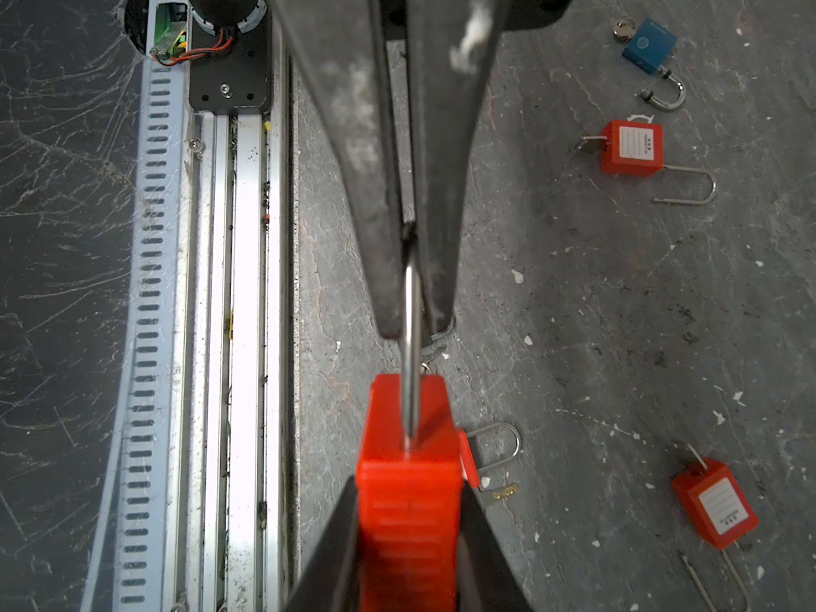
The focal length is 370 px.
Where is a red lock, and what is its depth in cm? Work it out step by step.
Pixel: (716, 504)
Edges: (688, 514), (738, 486)
Apparent span = sqrt((738 - 688)^2 + (514 - 486)^2) = 57 px
Physical span ≈ 4.3 cm
Depth = focal length * physical span / apparent span = 370 * 4.3 / 57 = 27.9 cm
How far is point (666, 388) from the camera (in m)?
0.315
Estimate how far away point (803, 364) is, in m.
0.320
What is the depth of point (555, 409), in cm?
31.1
